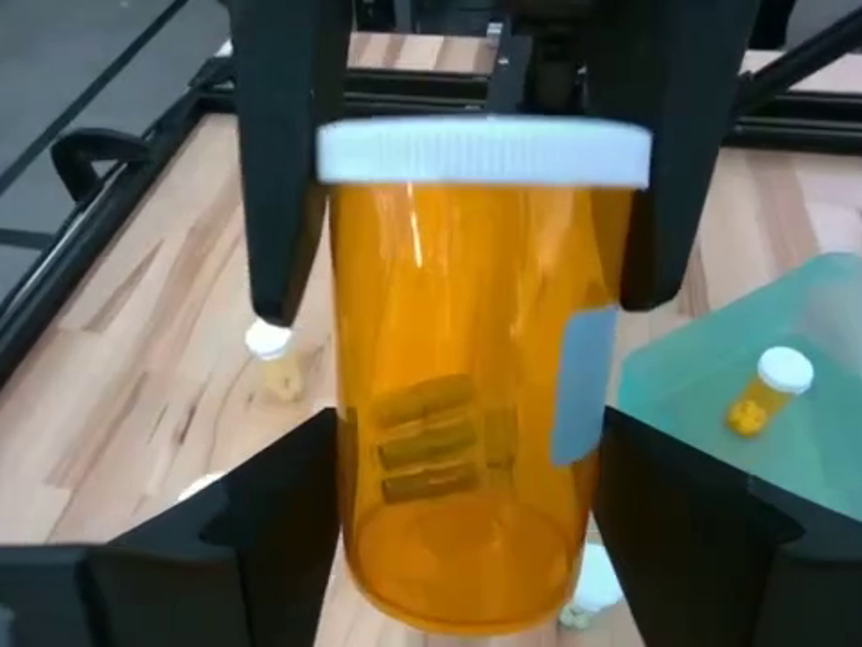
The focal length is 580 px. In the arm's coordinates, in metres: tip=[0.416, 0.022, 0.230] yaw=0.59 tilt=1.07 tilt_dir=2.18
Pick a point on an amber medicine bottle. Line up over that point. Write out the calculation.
Amber medicine bottle: pixel (464, 396)
Spot straight below the gripper: (460, 430)
Error right in the image ≈ -0.002 m
Error up in the image ≈ -0.016 m (measured parallel to the ground, though from here the point appears above the landing spot)
Image right, in the arm's axes = (cos(yaw), sin(yaw)) = (cos(0.59), sin(0.59)) = (0.831, 0.556)
Image up, in the arm's axes = (-sin(yaw), cos(yaw)) = (-0.556, 0.831)
Move = error right × image right + error up × image up = -0.002 × (0.831, 0.556) + (-0.016) × (-0.556, 0.831) = (0.007, -0.014) m
Goal = tip + move = (0.416, 0.022) + (0.007, -0.014) = (0.423, 0.008) m
Length of the move = √(0.007² + (-0.014)²) = 0.016 m
Lined up already (within 0.02 m)? 0.016 < 0.02, so yes
